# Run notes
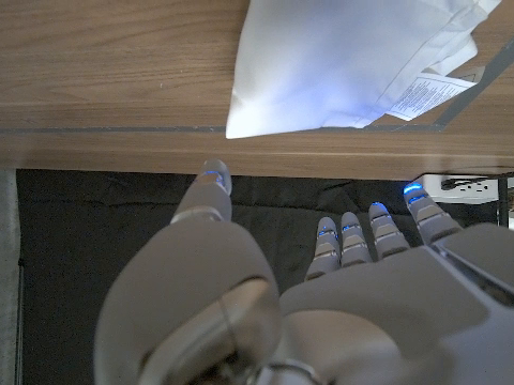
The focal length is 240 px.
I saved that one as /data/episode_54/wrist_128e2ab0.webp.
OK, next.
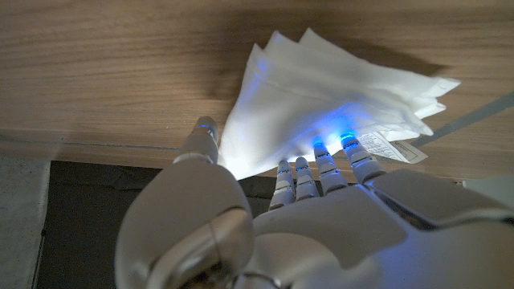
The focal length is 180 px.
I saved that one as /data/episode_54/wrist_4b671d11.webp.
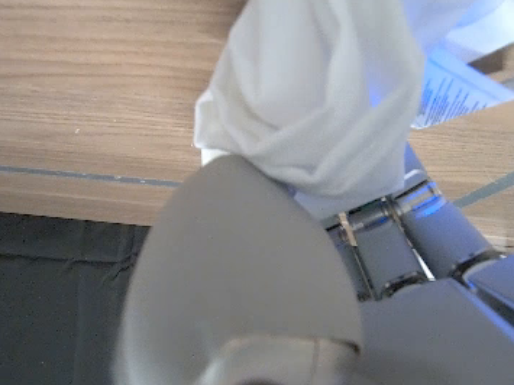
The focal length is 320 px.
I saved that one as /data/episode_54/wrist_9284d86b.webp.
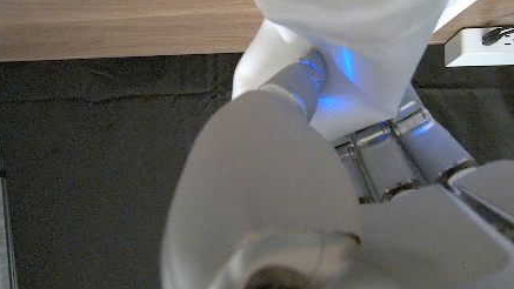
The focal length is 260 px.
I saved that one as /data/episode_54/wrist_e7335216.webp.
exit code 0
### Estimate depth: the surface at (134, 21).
49.1 centimeters

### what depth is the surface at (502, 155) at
52.6 centimeters

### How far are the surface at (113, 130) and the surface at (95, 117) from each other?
6.8 centimeters

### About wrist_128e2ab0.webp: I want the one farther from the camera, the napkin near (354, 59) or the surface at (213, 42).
the surface at (213, 42)

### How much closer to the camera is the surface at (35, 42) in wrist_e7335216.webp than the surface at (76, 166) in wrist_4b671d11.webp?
19.2 centimeters

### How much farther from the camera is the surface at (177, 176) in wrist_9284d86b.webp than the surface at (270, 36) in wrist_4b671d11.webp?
21.0 centimeters

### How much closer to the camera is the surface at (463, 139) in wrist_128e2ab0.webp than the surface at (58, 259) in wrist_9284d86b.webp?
38.8 centimeters

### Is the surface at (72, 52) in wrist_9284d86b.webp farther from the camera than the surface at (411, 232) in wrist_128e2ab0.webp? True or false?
false

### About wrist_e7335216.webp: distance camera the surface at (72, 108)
86.3 centimeters

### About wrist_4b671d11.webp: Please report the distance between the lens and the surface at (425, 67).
10.8 centimeters

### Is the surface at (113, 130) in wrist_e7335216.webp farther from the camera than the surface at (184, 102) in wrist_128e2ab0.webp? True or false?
true

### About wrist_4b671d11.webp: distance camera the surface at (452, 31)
8.6 centimeters

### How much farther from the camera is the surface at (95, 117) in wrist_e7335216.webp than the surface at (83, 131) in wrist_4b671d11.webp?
53.3 centimeters

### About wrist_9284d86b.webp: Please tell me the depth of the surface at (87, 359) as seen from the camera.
65.0 centimeters

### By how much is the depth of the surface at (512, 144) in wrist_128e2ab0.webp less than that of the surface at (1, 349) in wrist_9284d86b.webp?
38.0 centimeters

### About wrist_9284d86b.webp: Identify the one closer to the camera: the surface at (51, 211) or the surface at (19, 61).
the surface at (19, 61)

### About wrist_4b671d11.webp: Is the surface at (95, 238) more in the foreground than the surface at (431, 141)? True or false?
false

